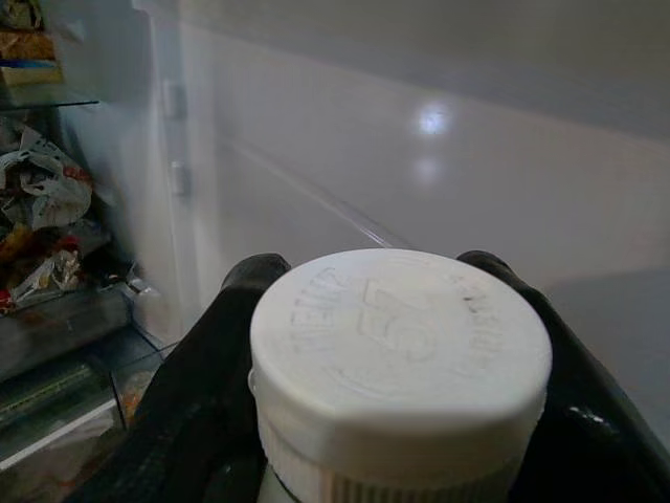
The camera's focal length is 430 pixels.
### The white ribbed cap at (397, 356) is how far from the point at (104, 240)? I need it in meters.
0.650

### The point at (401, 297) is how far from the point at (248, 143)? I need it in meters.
0.263

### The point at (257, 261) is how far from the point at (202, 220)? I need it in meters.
0.362

